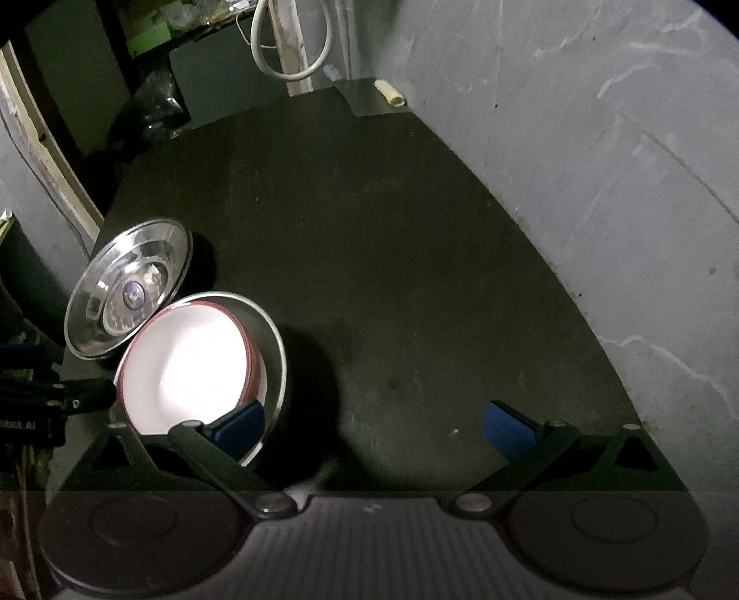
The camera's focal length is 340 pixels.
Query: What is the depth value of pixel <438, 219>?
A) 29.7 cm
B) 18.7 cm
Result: A) 29.7 cm
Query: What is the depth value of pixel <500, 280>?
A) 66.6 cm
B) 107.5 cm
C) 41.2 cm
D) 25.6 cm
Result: D) 25.6 cm
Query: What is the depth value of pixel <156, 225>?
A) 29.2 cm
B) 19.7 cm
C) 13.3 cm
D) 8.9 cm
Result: A) 29.2 cm
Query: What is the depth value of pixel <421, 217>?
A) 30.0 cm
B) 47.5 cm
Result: A) 30.0 cm
